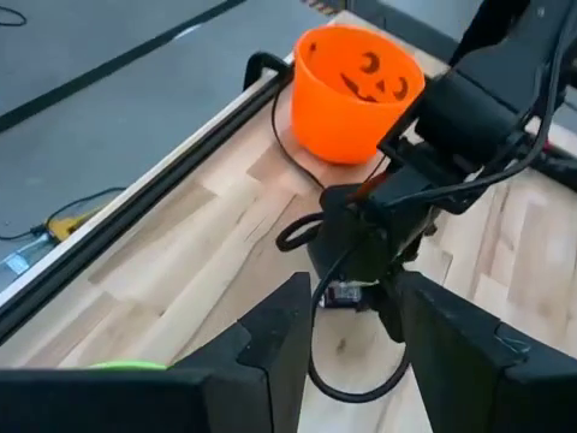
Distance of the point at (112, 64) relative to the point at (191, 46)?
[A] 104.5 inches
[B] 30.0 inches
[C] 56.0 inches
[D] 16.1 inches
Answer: [D] 16.1 inches
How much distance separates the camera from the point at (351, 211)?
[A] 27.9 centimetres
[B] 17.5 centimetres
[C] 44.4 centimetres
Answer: [A] 27.9 centimetres
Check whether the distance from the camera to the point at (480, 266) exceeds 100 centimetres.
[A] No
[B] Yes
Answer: [A] No
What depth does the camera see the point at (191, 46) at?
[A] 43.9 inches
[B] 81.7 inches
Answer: [B] 81.7 inches
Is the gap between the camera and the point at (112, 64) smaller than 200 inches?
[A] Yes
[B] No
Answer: [A] Yes
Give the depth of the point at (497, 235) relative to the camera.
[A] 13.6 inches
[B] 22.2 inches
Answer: [B] 22.2 inches
